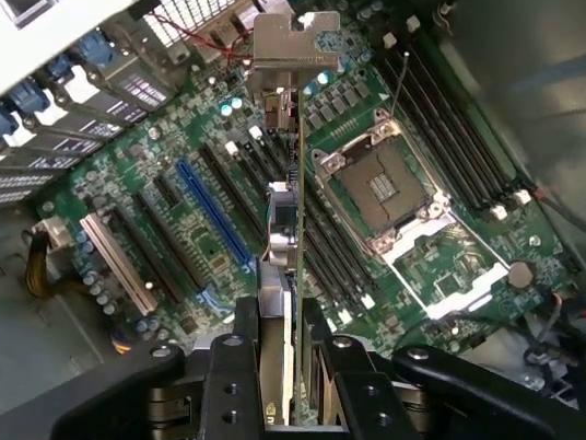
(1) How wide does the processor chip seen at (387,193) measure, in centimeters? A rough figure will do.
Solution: 5cm
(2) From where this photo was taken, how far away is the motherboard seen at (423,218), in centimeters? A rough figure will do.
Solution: 32cm
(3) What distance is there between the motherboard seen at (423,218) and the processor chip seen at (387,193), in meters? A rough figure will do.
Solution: 0.03m
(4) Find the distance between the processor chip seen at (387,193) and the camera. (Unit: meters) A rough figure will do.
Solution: 0.32m
